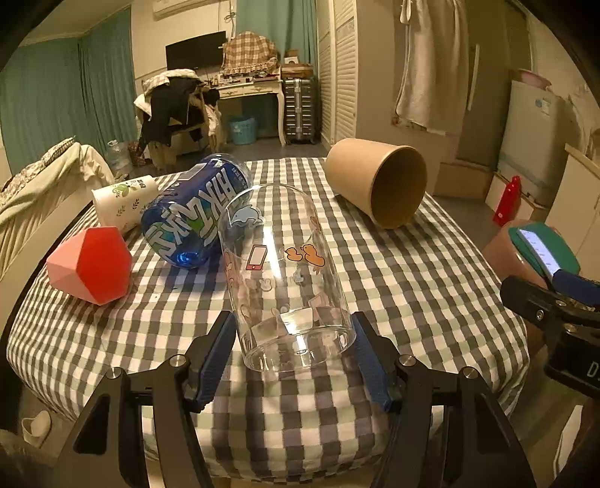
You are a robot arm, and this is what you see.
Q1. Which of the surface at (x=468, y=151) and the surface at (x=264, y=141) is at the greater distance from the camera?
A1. the surface at (x=264, y=141)

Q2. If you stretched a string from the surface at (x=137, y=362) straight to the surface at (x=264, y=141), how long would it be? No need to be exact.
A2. 266 centimetres

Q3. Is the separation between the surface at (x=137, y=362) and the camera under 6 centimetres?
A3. no

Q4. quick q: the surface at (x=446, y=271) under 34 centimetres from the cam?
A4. yes

